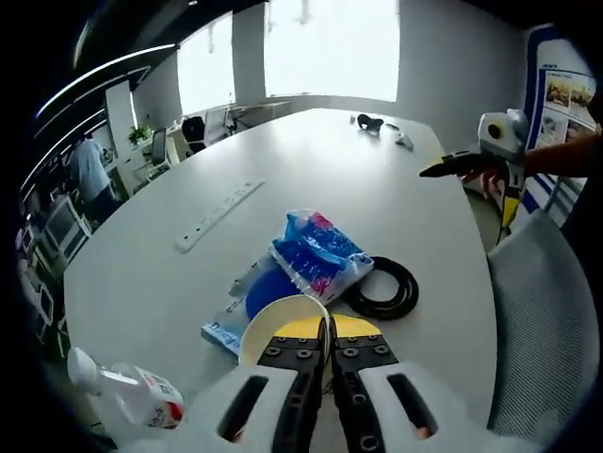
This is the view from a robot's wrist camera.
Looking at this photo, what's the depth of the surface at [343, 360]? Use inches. 2.5 inches
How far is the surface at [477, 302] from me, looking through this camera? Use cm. 23.6 centimeters
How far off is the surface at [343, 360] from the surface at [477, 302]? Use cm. 30.8 centimeters
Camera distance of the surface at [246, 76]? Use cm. 213.4 centimeters
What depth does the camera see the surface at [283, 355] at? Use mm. 69 millimeters
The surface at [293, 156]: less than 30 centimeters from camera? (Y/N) N
